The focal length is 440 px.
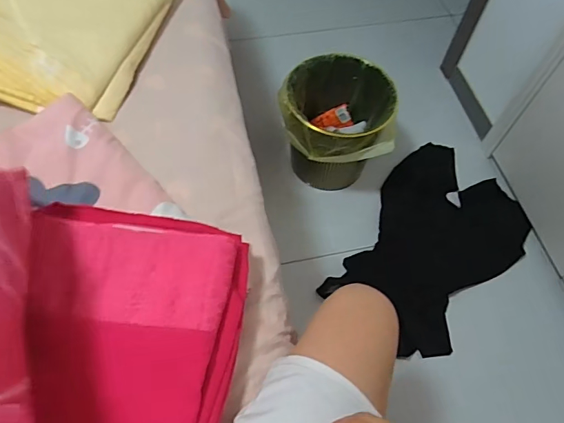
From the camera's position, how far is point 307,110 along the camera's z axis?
46.33 inches

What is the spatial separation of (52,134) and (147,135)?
127 mm

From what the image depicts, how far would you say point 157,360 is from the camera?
454mm

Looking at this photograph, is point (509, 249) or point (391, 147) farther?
point (509, 249)

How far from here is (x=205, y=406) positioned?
0.440 m

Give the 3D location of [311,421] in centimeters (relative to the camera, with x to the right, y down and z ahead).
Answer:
(2.9, 20.3, 42.5)

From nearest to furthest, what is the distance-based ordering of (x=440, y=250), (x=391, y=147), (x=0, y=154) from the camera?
(x=0, y=154)
(x=391, y=147)
(x=440, y=250)

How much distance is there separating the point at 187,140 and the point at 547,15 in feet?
2.792

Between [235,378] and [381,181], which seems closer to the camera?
[235,378]

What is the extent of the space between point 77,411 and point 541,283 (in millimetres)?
1023

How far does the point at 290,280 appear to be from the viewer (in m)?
1.038

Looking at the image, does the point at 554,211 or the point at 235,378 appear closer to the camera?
the point at 235,378

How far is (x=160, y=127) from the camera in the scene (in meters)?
0.674

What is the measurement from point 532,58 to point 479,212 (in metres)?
0.381

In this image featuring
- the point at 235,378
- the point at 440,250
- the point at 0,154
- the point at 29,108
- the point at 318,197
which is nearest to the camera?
the point at 235,378

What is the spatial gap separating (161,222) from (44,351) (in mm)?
190

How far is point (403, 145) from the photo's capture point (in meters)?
1.197

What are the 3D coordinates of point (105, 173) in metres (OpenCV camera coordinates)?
(-0.242, -0.052, 0.605)

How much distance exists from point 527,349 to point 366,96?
69.3 centimetres

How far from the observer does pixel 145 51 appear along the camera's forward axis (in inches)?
28.30

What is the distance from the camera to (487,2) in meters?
1.161

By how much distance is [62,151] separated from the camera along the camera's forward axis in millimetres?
609

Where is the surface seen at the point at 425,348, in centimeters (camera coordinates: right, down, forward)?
(31.0, 29.8, 95.8)
